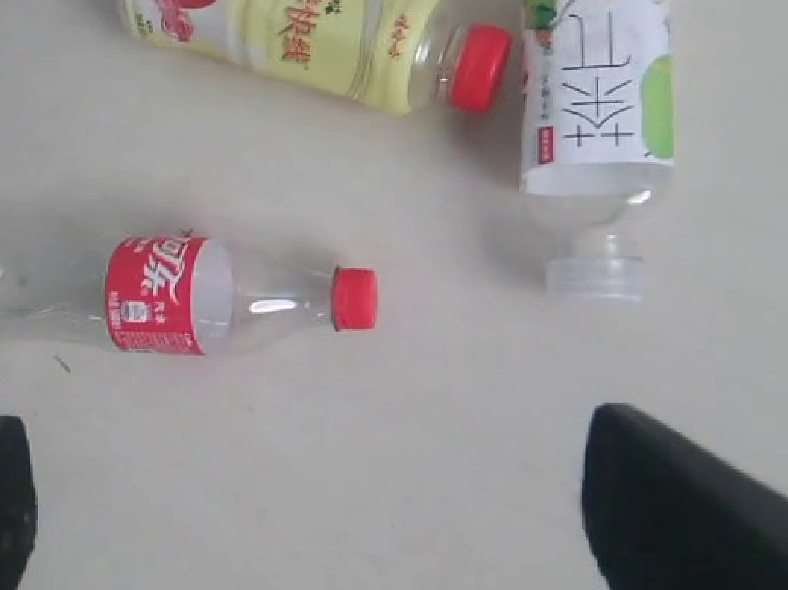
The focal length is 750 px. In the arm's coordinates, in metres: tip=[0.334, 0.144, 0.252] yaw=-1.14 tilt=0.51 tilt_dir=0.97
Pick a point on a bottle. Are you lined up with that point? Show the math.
Bottle: pixel (381, 44)
Going straight down, the gripper lands at: (435, 363)
Gap right in the image ≈ -0.022 m
Gap up in the image ≈ 0.150 m
Image right, in the arm's axes = (cos(yaw), sin(yaw)) = (cos(-1.14), sin(-1.14)) = (0.418, -0.909)
Image up, in the arm's axes = (-sin(yaw), cos(yaw)) = (0.909, 0.418)
Move = gap right * image right + gap up * image up = -0.022 * (0.418, -0.909) + 0.150 * (0.909, 0.418) = (0.127, 0.083) m
New position = tip + move = (0.334, 0.144) + (0.127, 0.083) = (0.461, 0.227) m
Length of the move = sqrt(0.127^2 + 0.083^2) = 0.152 m
Lined up (within 0.02 m)? 0.152 >= 0.02, so no
